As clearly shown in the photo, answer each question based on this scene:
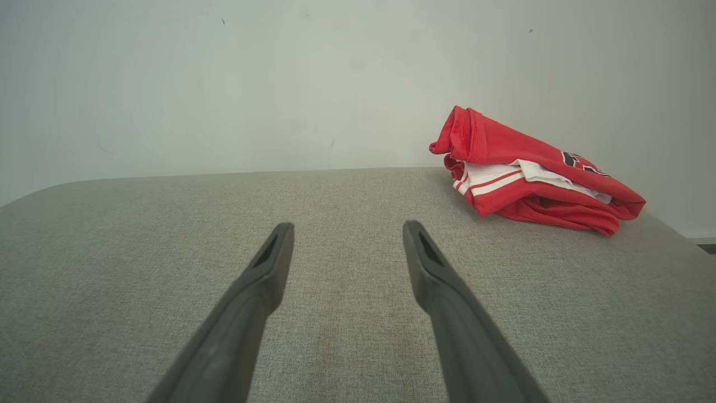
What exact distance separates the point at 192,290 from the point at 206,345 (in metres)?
0.21

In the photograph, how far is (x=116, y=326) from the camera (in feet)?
0.69

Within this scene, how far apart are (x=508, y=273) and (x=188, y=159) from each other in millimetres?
665

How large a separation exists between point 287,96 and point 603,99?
2.020ft

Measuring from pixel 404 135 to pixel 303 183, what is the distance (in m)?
0.27

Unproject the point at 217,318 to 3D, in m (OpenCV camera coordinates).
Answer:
(-0.034, 0.029, 0.067)

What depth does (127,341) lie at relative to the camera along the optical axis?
20.0 cm

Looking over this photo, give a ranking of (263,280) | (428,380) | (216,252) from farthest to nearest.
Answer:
(216,252) > (428,380) > (263,280)

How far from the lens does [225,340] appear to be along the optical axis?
0.06m

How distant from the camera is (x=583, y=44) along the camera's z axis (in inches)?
18.61

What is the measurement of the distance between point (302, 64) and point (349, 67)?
8.9 cm

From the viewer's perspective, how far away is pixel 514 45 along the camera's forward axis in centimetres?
48.3

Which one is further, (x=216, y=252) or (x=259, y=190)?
(x=259, y=190)

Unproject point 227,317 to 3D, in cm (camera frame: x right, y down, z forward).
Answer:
(-3.2, 2.9, 6.8)

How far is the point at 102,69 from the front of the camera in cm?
54.1

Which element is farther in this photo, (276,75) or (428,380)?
(276,75)

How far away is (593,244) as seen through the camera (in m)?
0.26

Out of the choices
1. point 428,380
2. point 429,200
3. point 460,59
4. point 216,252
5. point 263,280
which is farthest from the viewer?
point 460,59

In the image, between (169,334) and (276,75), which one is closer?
(169,334)

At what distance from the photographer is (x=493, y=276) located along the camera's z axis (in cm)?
23.2

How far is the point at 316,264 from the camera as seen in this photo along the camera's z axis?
0.823 ft

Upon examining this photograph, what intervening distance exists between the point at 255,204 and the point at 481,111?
0.46 metres

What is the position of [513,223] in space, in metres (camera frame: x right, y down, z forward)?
(0.168, 0.024, 0.293)
